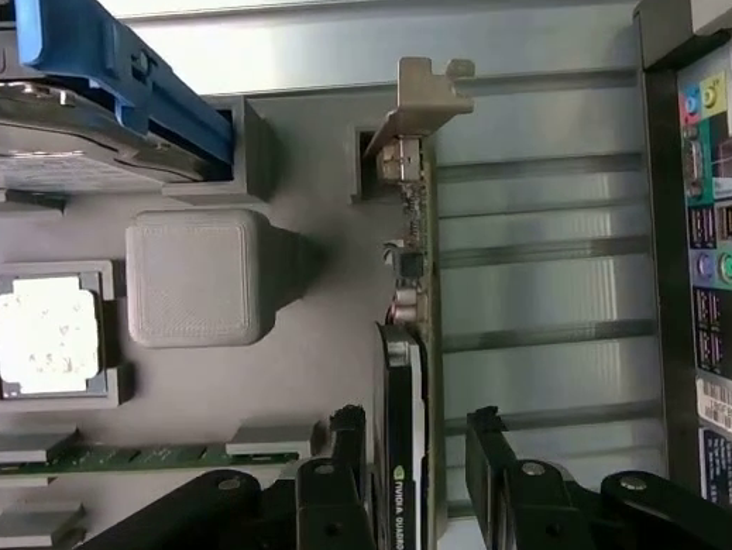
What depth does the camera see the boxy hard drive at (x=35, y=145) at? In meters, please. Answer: The boxy hard drive at (x=35, y=145) is at a depth of 0.140m.
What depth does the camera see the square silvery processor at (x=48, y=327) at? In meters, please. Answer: The square silvery processor at (x=48, y=327) is at a depth of 0.243m.
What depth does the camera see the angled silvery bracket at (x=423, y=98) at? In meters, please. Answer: The angled silvery bracket at (x=423, y=98) is at a depth of 0.134m.
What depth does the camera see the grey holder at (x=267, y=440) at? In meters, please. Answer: The grey holder at (x=267, y=440) is at a depth of 0.239m.
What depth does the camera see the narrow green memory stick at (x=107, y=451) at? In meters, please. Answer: The narrow green memory stick at (x=107, y=451) is at a depth of 0.252m.
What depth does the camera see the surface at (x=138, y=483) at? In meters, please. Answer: The surface at (x=138, y=483) is at a depth of 0.261m.
